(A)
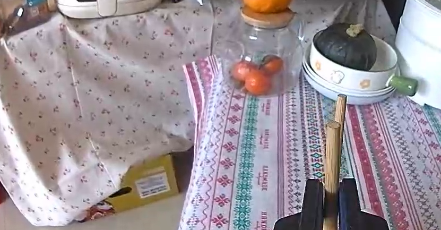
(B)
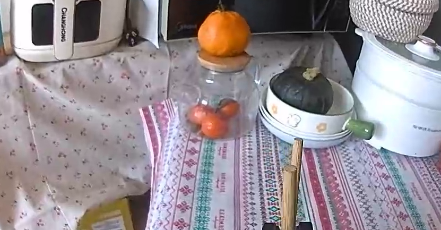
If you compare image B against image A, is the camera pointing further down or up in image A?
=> down
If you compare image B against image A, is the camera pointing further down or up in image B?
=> up
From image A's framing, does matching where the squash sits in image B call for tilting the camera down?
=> no
